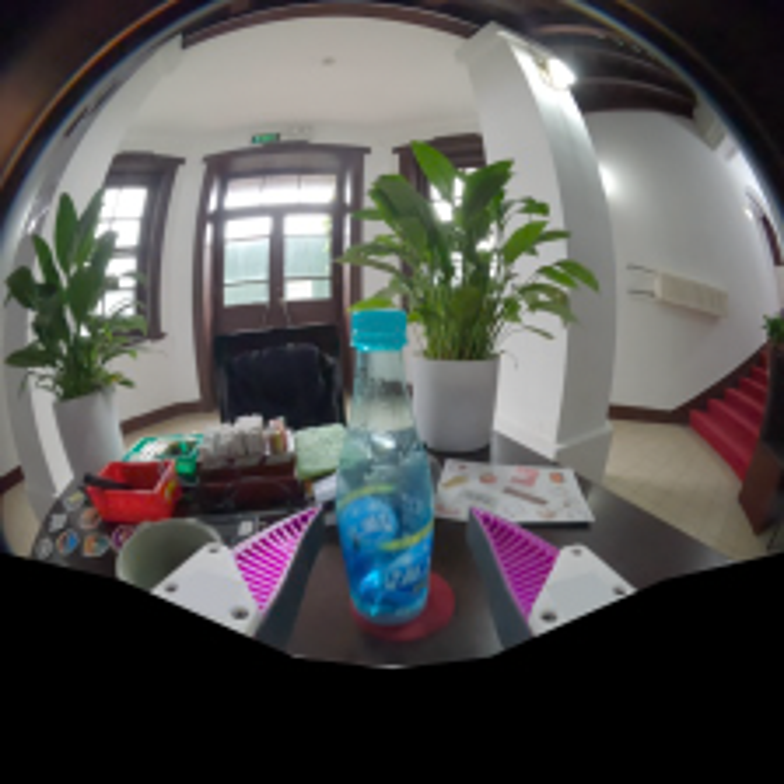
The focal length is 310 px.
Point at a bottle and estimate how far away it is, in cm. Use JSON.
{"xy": [386, 491], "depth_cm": 15.9}
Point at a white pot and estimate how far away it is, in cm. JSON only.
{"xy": [453, 400], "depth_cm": 48.5}
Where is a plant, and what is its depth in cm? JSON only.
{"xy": [477, 267], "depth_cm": 46.9}
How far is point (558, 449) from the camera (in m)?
1.07
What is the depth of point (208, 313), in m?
3.01
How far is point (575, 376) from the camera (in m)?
1.05
